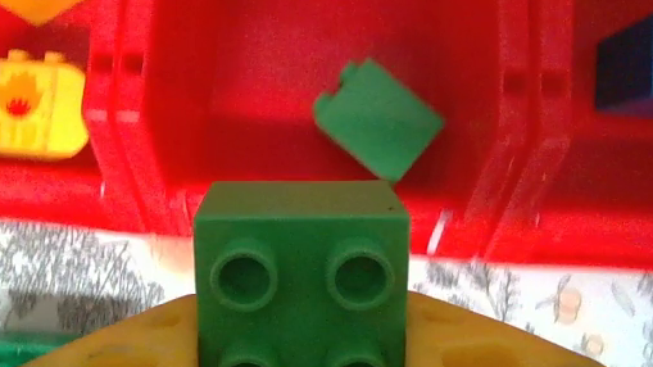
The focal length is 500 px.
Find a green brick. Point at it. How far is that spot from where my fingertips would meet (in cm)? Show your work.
Where the fingertips would meet: pixel (298, 320), depth ≈ 9.3 cm
Green brick: pixel (302, 263), depth ≈ 7.2 cm
Forward = object depth - fingertip depth = 7.2 - 9.3 = -2.1 cm
Right of the fingertips ≈ 0.0 cm
Down from the fingertips ≈ -1.6 cm
Straight-line distance = sqrt(forward^2 + right^2 + down^2) = sqrt((-2.1)^2 + 0.0^2 + (-1.6)^2) = 2.6 cm
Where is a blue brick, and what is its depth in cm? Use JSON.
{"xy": [645, 62], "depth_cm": 18.1}
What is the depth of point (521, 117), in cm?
14.1
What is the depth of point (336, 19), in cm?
22.5
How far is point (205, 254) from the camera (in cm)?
7.2
